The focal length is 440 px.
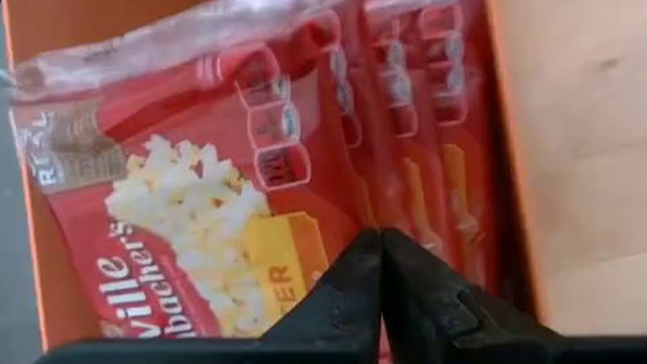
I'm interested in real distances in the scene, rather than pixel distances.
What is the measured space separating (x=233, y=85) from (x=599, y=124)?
0.163m

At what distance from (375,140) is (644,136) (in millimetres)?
132

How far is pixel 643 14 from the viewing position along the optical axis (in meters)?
0.181

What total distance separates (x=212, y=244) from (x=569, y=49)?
0.584ft

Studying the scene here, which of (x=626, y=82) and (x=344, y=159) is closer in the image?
(x=344, y=159)

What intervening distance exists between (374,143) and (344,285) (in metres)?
0.070

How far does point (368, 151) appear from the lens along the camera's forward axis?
0.445 feet

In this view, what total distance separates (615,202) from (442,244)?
0.334 feet

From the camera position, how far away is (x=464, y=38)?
144 millimetres

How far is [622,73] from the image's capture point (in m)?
0.185

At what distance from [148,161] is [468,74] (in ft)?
0.350

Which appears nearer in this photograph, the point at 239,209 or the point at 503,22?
the point at 239,209

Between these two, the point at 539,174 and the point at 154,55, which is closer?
the point at 154,55

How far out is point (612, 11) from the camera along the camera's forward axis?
186 millimetres

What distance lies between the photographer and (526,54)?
203 millimetres

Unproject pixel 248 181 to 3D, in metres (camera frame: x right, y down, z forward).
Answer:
(-0.022, 0.000, 0.128)

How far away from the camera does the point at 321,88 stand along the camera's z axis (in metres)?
0.129

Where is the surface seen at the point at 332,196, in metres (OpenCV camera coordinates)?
(0.003, 0.004, 0.126)

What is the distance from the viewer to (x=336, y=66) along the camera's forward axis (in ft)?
0.436

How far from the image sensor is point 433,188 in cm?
14.2

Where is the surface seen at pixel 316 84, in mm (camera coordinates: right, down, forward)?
(-2, -29, 128)

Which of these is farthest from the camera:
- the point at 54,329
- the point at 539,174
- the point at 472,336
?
the point at 539,174

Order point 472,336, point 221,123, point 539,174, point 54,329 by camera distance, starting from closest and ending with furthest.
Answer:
point 472,336 → point 221,123 → point 54,329 → point 539,174
